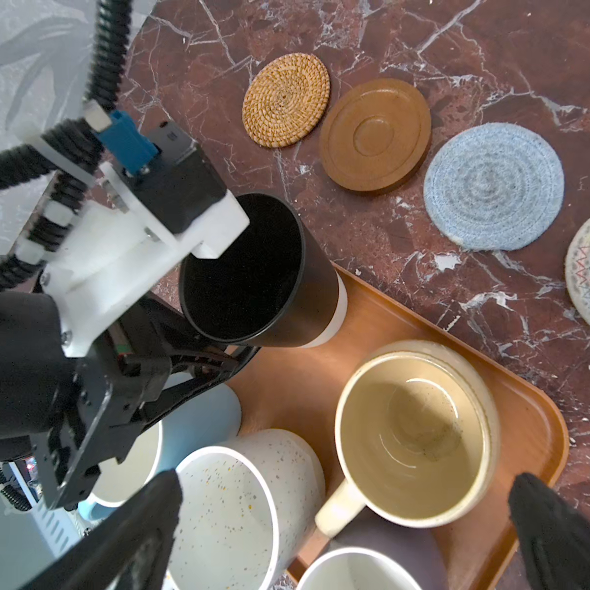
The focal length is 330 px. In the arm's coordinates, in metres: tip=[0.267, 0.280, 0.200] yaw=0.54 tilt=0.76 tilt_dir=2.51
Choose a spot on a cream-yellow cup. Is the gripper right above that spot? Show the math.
Cream-yellow cup: pixel (416, 412)
Spot straight below the gripper: (416, 417)
Error right in the image ≈ 0.000 m
Error up in the image ≈ 0.004 m
Image right, in the arm's axes = (cos(yaw), sin(yaw)) = (cos(0.54), sin(0.54)) = (0.858, 0.514)
Image up, in the arm's axes = (-sin(yaw), cos(yaw)) = (-0.514, 0.858)
Move = error right · image right + error up · image up = 0.000 · (0.858, 0.514) + 0.004 · (-0.514, 0.858) = (-0.002, 0.003) m
Target = tip + move = (0.267, 0.280) + (-0.002, 0.003) = (0.265, 0.283) m
Length of the move = √((-0.002)² + 0.003²) = 0.004 m
Lined up (within 0.02 m)? 0.004 < 0.02, so yes
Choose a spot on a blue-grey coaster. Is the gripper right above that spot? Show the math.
Blue-grey coaster: pixel (495, 181)
Spot straight below the gripper: (416, 417)
Error right in the image ≈ 0.074 m
Error up in the image ≈ 0.178 m
Image right, in the arm's axes = (cos(yaw), sin(yaw)) = (cos(0.54), sin(0.54)) = (0.858, 0.514)
Image up, in the arm's axes = (-sin(yaw), cos(yaw)) = (-0.514, 0.858)
Move = error right · image right + error up · image up = 0.074 · (0.858, 0.514) + 0.178 · (-0.514, 0.858) = (-0.028, 0.191) m
Target = tip + move = (0.267, 0.280) + (-0.028, 0.191) = (0.239, 0.471) m
Length of the move = √((-0.028)² + 0.191²) = 0.193 m
Lined up (within 0.02 m)? 0.193 ≥ 0.02, so no
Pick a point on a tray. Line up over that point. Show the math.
Tray: pixel (288, 386)
Spot straight below the gripper: (416, 417)
Error right in the image ≈ -0.115 m
Error up in the image ≈ 0.022 m
Image right, in the arm's axes = (cos(yaw), sin(yaw)) = (cos(0.54), sin(0.54)) = (0.858, 0.514)
Image up, in the arm's axes = (-sin(yaw), cos(yaw)) = (-0.514, 0.858)
Move = error right · image right + error up · image up = -0.115 · (0.858, 0.514) + 0.022 · (-0.514, 0.858) = (-0.110, -0.040) m
Target = tip + move = (0.267, 0.280) + (-0.110, -0.040) = (0.157, 0.240) m
Length of the move = √((-0.110)² + (-0.040)²) = 0.117 m
Lined up to begin with (within 0.02 m)? 0.117 ≥ 0.02, so no
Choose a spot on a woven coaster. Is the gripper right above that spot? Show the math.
Woven coaster: pixel (288, 93)
Spot straight below the gripper: (416, 417)
Error right in the image ≈ -0.121 m
Error up in the image ≈ 0.316 m
Image right, in the arm's axes = (cos(yaw), sin(yaw)) = (cos(0.54), sin(0.54)) = (0.858, 0.514)
Image up, in the arm's axes = (-sin(yaw), cos(yaw)) = (-0.514, 0.858)
Move = error right · image right + error up · image up = -0.121 · (0.858, 0.514) + 0.316 · (-0.514, 0.858) = (-0.266, 0.209) m
Target = tip + move = (0.267, 0.280) + (-0.266, 0.209) = (0.001, 0.489) m
Length of the move = √((-0.266)² + 0.209²) = 0.338 m
Lined up (within 0.02 m)? 0.338 ≥ 0.02, so no
